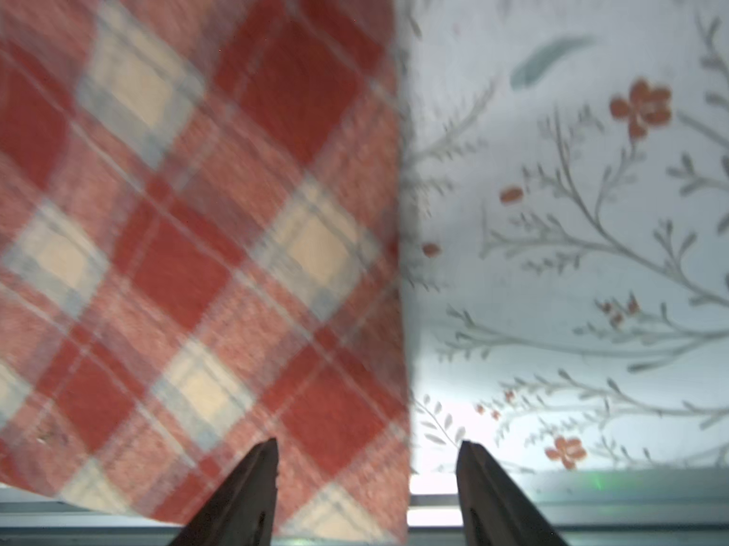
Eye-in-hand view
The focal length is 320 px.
Give the two-axis move, ignoring depth, that centers the gripper on the plaid cloth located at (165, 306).
=> left: 10.5 centimeters; up: 0.7 centimeters
Report the distance the plaid cloth lies ahead of the fingertips along the gripper's heading.
=> 7.3 centimeters
